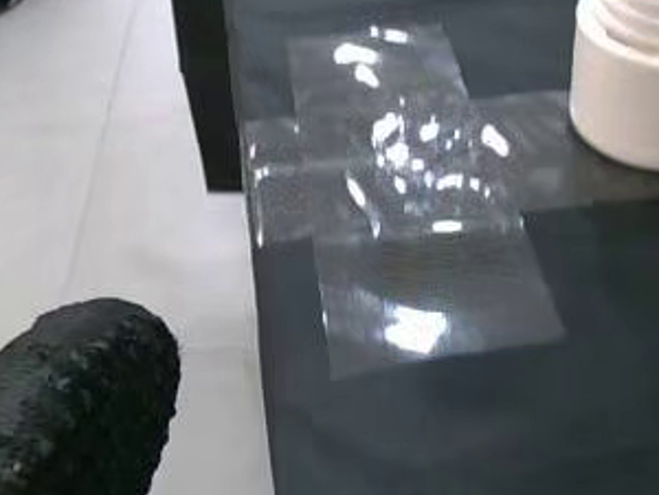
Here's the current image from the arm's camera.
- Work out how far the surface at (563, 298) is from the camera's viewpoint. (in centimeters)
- I'd estimate 24.0 cm.
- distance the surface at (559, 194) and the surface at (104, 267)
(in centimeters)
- That's roughly 98.1 cm.
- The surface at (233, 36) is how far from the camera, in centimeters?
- Depth: 35.4 cm.
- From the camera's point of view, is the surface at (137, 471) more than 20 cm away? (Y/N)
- N
